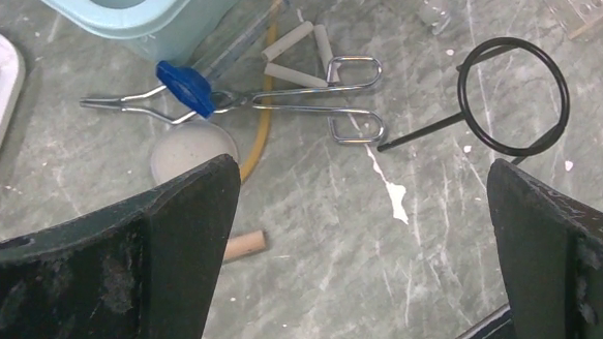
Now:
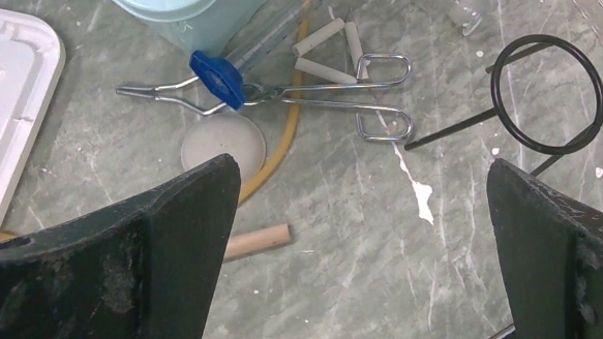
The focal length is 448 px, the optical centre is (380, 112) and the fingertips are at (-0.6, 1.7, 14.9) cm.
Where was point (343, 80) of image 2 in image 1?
[314, 83]
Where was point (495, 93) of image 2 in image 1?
[462, 97]
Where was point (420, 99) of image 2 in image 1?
[391, 100]
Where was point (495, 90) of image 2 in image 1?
[462, 94]
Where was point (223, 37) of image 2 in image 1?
[190, 45]
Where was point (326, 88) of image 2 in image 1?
[297, 92]
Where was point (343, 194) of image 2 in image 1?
[318, 198]
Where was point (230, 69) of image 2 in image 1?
[197, 79]
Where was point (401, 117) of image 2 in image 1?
[373, 119]
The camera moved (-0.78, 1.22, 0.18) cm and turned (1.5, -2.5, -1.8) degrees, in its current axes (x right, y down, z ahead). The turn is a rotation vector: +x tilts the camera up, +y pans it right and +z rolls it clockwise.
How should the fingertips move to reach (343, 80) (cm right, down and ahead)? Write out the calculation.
Same point in image 1: (314, 83)
Lens distortion: small, but the point shifts too little to triangulate reliably
Estimated depth ≈ 38.5 cm
Right of the camera = (x − centre x) × depth ÷ focal length = (343 − 380) × 38.5 ÷ 448 = -3.2 cm
Down from the camera = (y − centre y) × depth ÷ focal length = (80 − 112) × 38.5 ÷ 448 = -2.8 cm
Offset = (right, down, depth) − fingertips = (-3.2, -2.8, 38.5) − (-0.6, 1.7, 14.9) = (-2.6, -4.5, 23.6) cm
Would the fingertips close on that exact spot? no
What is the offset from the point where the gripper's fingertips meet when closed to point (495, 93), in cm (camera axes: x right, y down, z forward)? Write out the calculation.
Same point in image 1: (462, 97)
Lens distortion: small
Corrected for the turn = (462, 97) rotated by (-1.5, 2.5, 1.8) degrees = (483, 112)
Shift in y = 112 − 93 = 19 px
Pixels from centre = 112 − 112 = 0 px
Depth = (focal length × move down − pixels from centre × move ahead) ÷ shift = (448 × 1.22 − 0 × 0.18) ÷ 19 = (546.56 − 0) ÷ 19 = 546.56 ÷ 19 = 28.8 cm
Right of the camera = (x − centre x) × depth ÷ focal length = (495 − 380) × 28.8 ÷ 448 = 7.4 cm
Down from the camera = (y − centre y) × depth ÷ focal length = (93 − 112) × 28.8 ÷ 448 = -1.2 cm
Offset = (right, down, depth) − fingertips = (7.4, -1.2, 28.8) − (-0.6, 1.7, 14.9) = (8.0, -2.9, 13.9) cm
Would the fingertips close on that exact spot? no
